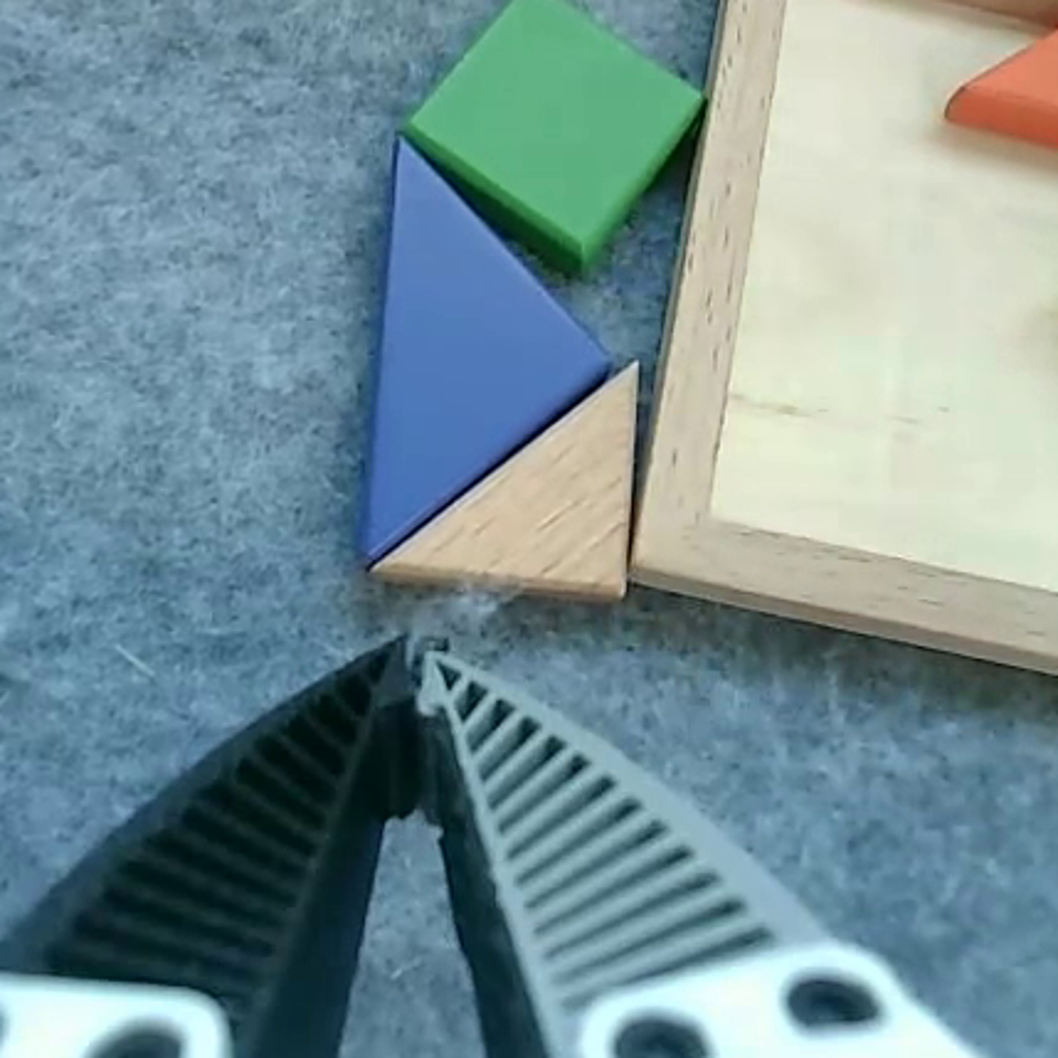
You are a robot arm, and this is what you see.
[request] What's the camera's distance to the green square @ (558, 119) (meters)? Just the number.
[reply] 0.161
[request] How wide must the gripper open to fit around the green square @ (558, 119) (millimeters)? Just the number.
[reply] 32
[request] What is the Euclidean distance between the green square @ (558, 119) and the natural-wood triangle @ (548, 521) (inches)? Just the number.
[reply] 2.3
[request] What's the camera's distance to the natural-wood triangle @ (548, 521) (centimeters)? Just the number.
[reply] 14.6
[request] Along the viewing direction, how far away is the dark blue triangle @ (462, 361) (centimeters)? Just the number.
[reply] 15.2
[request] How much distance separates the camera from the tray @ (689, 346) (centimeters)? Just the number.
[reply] 15.7
